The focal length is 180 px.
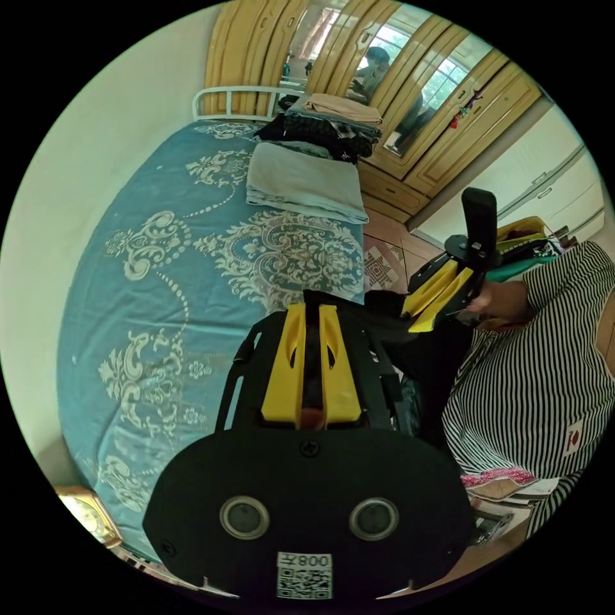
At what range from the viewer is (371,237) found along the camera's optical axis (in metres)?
1.348

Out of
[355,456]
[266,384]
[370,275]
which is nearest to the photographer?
[355,456]

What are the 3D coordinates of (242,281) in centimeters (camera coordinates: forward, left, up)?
(42.9, 17.2, 8.1)

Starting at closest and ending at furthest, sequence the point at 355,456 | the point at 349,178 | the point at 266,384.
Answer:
the point at 355,456 < the point at 266,384 < the point at 349,178

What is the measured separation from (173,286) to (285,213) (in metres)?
0.388

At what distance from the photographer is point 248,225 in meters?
0.468

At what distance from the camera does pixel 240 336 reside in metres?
0.399

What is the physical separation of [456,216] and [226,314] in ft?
6.310

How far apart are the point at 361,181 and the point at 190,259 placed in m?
1.361

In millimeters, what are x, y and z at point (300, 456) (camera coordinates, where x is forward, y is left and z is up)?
(45, 3, -44)

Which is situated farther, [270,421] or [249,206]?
[249,206]

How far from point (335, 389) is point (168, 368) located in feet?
1.470

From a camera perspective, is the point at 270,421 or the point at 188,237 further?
the point at 188,237

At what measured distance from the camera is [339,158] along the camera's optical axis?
0.627 meters

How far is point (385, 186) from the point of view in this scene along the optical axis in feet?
3.757

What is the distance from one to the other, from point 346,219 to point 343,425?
61.5 cm

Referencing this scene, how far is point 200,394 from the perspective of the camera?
34.3 cm

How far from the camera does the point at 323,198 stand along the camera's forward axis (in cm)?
49.8

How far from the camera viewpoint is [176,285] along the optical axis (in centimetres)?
38.0

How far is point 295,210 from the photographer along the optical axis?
0.512 meters

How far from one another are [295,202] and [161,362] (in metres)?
0.584

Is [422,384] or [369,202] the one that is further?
[369,202]

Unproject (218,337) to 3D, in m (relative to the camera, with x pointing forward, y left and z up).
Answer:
(0.384, 0.216, -0.056)
